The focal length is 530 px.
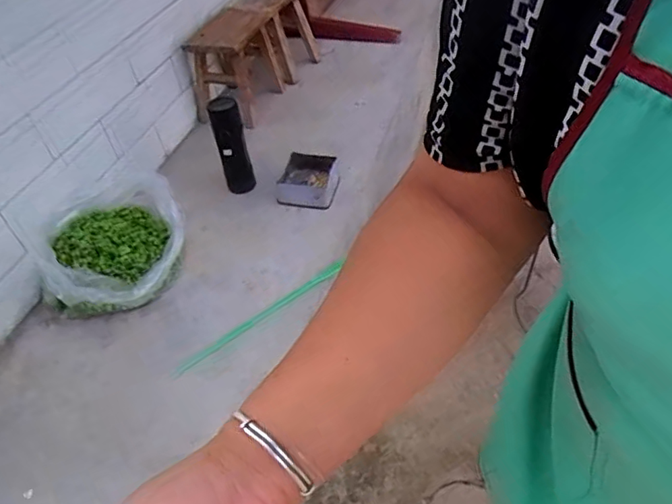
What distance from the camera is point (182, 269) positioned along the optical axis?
3.254 feet

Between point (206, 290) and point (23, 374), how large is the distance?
0.334 meters

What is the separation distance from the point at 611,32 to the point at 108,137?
3.613 feet

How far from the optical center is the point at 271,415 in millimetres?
278

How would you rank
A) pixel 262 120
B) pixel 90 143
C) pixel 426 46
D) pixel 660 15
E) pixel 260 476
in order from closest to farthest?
pixel 660 15, pixel 260 476, pixel 90 143, pixel 262 120, pixel 426 46

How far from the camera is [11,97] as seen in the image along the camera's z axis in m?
0.876

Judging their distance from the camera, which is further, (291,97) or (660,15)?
(291,97)

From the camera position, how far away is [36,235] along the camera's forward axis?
0.966 meters

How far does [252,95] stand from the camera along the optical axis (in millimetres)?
1434

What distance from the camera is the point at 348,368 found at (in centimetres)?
28.6

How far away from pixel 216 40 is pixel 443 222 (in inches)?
43.27

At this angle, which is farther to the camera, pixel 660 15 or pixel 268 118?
pixel 268 118

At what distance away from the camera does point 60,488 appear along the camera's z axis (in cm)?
75.7

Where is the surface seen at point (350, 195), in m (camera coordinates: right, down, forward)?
(0.031, -0.125, 1.167)

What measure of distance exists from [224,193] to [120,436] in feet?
1.870

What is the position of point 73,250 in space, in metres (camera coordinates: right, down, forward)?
(-0.493, -0.003, 0.987)

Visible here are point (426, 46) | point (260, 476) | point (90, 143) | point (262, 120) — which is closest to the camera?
point (260, 476)

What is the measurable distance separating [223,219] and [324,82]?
0.612 metres

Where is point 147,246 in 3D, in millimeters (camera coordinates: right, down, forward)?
(-371, -11, 1033)

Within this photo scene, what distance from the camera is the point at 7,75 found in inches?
34.68

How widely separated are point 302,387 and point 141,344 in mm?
718

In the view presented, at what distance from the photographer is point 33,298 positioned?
3.213 ft
